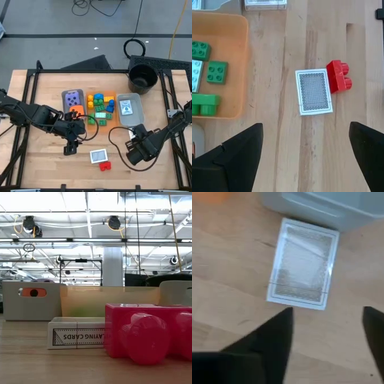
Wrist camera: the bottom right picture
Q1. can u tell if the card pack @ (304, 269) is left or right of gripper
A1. Left.

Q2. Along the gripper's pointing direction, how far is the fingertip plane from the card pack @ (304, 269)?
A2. 12.5 cm.

